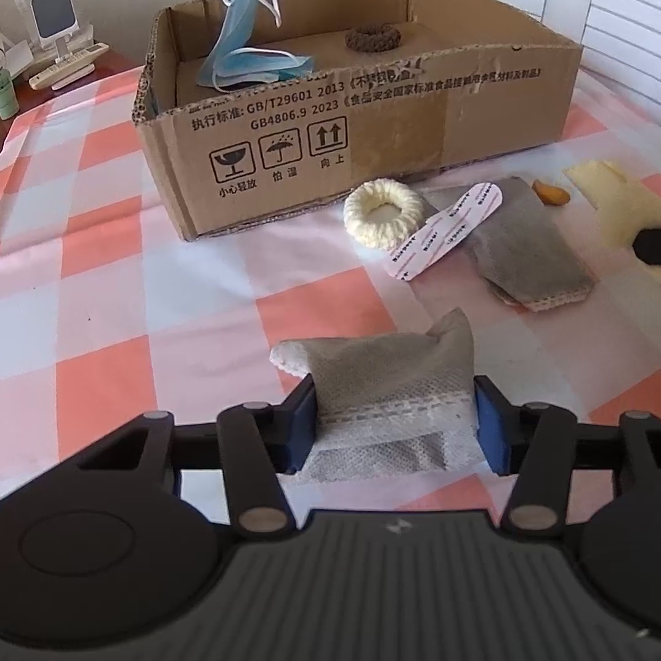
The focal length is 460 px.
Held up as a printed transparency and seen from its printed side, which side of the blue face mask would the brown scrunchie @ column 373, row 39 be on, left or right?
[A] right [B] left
A
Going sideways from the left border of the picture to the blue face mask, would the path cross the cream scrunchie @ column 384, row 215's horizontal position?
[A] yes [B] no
B
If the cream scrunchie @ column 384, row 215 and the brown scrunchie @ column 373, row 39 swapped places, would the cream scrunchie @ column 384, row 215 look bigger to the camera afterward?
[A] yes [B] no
B
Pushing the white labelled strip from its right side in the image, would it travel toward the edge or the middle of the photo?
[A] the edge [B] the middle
B
